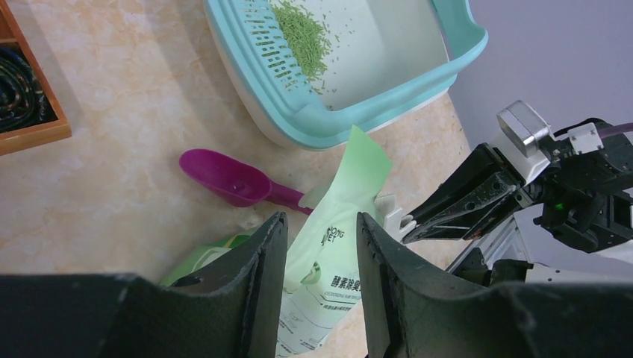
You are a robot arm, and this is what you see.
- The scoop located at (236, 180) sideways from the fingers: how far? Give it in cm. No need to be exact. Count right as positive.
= -12
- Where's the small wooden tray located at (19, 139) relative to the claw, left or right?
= left
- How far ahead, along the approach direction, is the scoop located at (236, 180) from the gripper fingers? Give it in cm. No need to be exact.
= 20
